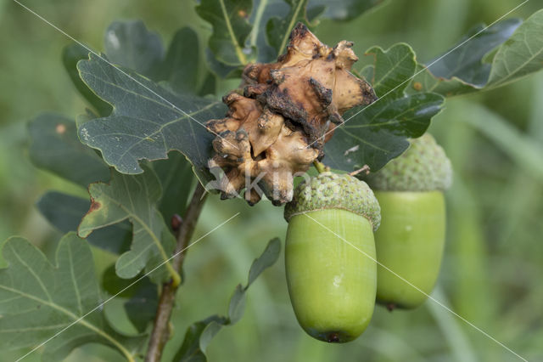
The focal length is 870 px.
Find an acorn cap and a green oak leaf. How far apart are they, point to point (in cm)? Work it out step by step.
Acorn cap: pixel (335, 197), depth ~ 16.1 cm
Green oak leaf: pixel (146, 121), depth ~ 15.9 cm
Gap across the image ~ 3.8 cm
Depth gap = 16.1 - 15.9 = 0.2 cm
Total distance = sqrt(gap across the image**2 + depth gap**2) = sqrt(3.8**2 + 0.2**2) = 3.8 cm
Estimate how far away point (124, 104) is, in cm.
15.9
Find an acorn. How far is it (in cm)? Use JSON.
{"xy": [411, 223], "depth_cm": 17.9}
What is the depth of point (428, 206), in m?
0.183
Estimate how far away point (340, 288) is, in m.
0.155
